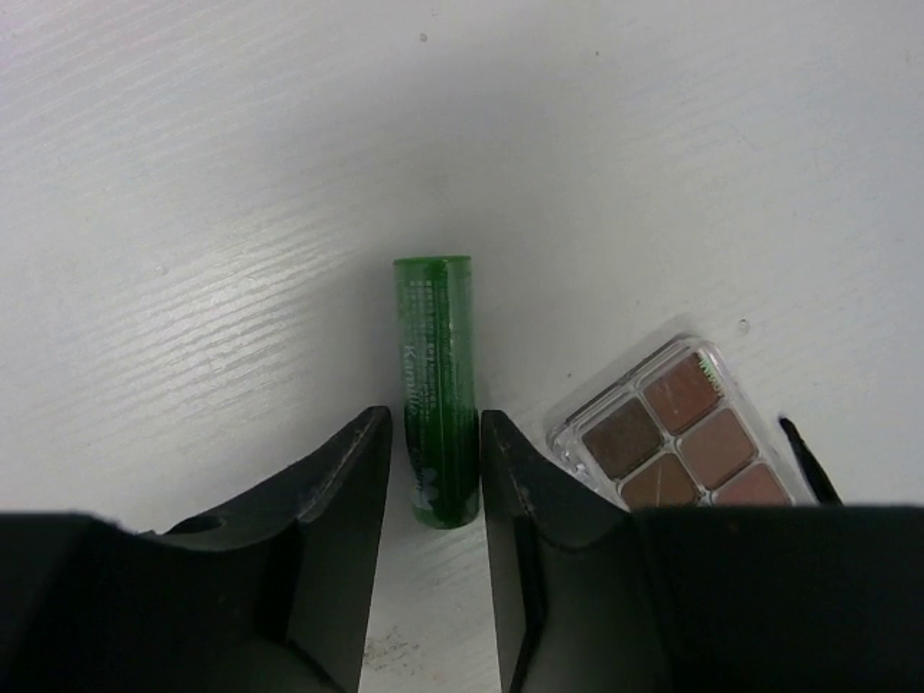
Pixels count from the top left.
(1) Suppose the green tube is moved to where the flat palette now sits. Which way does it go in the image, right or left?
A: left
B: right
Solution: B
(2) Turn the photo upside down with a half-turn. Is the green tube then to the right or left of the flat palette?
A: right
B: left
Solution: A
